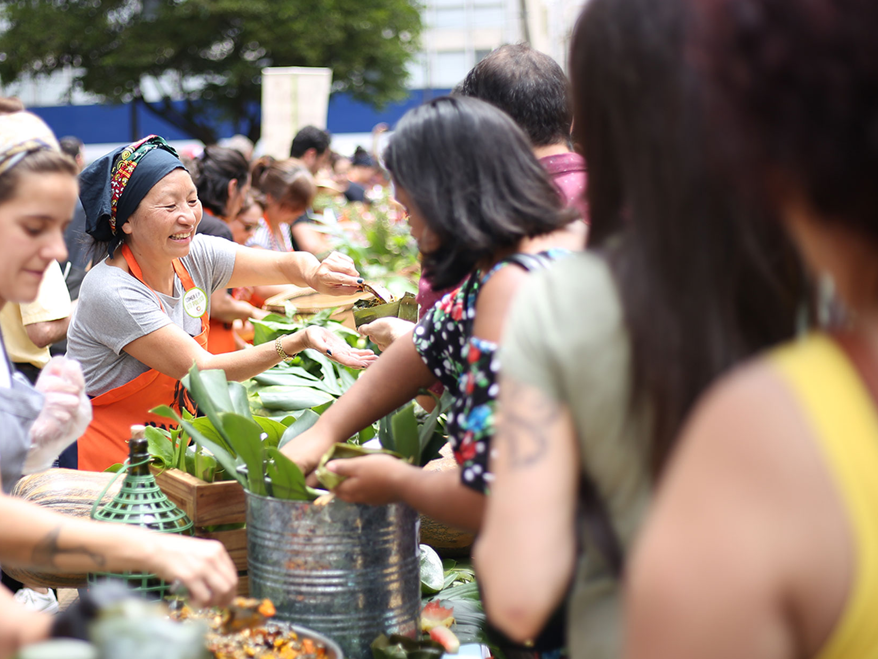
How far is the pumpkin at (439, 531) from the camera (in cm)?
263.3
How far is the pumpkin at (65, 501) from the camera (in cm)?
227.9
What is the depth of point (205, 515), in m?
2.141
